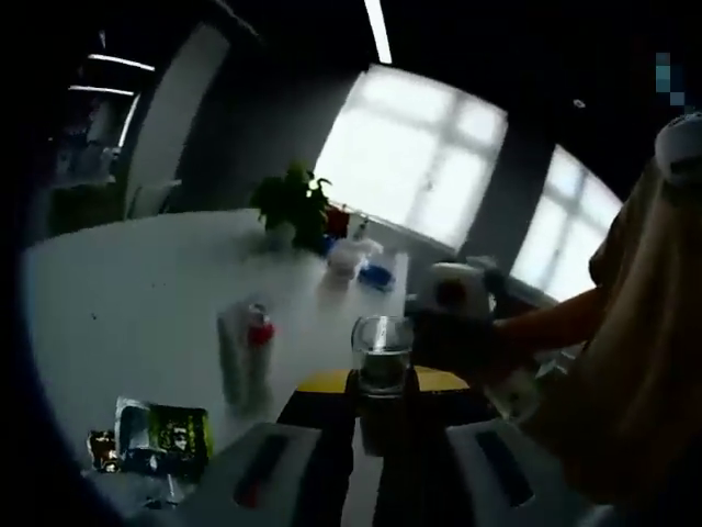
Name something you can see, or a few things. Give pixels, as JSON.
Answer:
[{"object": "jar", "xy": [382, 354]}]

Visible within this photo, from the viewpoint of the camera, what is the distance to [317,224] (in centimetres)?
100.4

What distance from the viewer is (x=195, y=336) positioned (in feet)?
1.112

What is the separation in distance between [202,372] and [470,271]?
16.44 inches

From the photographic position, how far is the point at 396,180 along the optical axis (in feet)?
7.322

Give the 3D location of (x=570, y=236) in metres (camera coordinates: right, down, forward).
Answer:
(2.271, -0.383, 1.942)

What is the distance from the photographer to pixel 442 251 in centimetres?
229.3

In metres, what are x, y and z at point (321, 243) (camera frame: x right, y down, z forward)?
(-0.261, -0.133, 1.141)

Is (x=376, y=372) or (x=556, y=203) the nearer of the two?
(x=376, y=372)

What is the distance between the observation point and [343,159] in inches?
89.21

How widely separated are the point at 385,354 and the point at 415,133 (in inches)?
97.73

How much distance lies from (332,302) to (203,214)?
0.928 m

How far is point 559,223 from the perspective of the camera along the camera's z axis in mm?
1940

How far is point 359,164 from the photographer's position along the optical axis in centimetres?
225.4

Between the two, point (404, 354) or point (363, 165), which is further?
point (363, 165)

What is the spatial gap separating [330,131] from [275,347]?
8.109 feet

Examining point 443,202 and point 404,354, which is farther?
point 443,202

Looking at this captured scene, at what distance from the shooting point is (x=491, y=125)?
1875 mm
